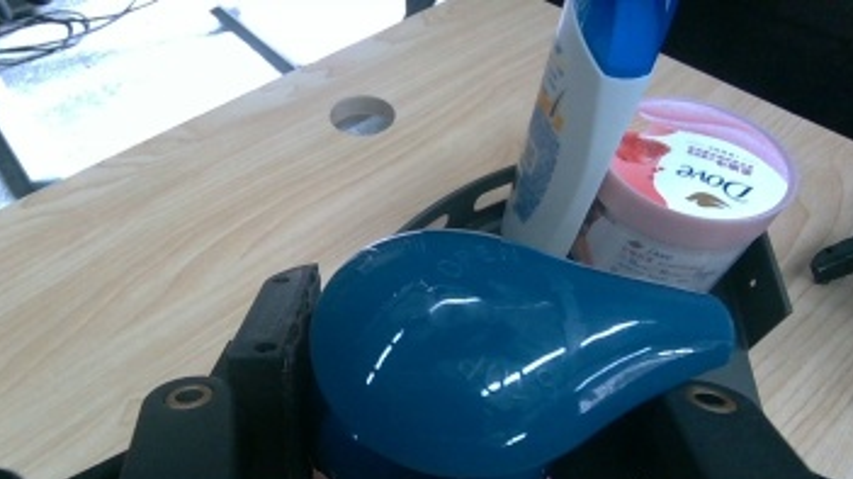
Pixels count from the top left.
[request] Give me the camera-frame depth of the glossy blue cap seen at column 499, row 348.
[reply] 7.0 cm
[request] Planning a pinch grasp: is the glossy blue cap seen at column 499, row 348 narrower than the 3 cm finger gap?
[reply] no
